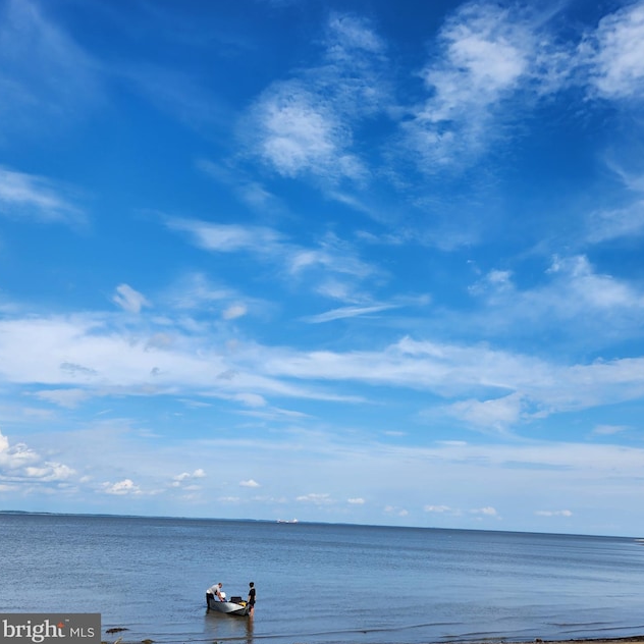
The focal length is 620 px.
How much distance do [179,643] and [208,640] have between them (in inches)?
70.4

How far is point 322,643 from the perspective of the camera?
98.5 feet

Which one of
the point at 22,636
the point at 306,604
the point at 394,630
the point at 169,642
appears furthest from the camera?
the point at 306,604

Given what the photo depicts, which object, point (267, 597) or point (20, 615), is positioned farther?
point (267, 597)

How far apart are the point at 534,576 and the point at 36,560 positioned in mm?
56956

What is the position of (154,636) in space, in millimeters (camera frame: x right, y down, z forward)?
(-8253, 15522, 30650)

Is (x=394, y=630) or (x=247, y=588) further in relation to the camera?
(x=247, y=588)

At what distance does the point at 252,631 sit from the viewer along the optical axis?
33.3m

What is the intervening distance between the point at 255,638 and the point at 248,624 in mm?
3937

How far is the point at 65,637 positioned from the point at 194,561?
215ft

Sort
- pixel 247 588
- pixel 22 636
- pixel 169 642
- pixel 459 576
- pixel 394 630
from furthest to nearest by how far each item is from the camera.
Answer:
pixel 459 576
pixel 247 588
pixel 394 630
pixel 169 642
pixel 22 636

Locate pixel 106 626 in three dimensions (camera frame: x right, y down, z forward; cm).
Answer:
(-1131, 1601, 3267)

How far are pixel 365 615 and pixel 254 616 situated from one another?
6.93m

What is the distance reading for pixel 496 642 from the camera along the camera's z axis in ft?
102

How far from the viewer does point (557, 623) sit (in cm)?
3875

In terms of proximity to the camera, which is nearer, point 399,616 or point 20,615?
point 20,615

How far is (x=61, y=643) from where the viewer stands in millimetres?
14205

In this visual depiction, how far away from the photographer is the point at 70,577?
53.2 meters

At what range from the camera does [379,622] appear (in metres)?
36.8

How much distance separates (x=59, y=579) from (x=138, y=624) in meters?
22.4

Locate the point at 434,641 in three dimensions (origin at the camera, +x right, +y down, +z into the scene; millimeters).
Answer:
(5722, 16286, 31672)

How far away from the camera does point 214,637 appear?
103 ft

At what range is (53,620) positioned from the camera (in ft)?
47.6
